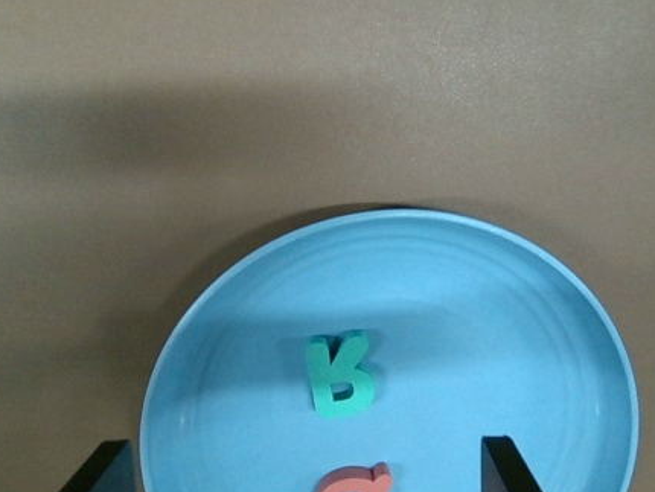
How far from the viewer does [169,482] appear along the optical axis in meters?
0.241

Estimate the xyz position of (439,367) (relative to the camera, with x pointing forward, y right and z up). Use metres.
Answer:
(0.247, 0.047, -0.051)

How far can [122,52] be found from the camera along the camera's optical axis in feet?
0.722

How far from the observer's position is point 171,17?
8.56 inches

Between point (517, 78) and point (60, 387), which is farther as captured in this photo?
point (60, 387)

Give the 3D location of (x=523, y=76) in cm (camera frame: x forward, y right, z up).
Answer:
(22.4, 7.6, 6.6)

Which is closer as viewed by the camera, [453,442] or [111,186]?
[111,186]

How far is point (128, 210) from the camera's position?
0.234 meters

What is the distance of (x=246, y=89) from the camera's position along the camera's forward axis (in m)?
0.224

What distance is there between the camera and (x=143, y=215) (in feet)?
0.768

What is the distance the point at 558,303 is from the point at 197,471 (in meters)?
0.163

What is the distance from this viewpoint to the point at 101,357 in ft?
0.812

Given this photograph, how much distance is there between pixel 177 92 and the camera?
0.224m

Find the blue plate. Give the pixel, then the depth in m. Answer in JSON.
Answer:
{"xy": [527, 319], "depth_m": 0.238}

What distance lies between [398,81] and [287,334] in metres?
0.110

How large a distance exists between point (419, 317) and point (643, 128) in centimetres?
11.8

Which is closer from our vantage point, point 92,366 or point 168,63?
point 168,63

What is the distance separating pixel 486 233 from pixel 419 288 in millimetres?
38
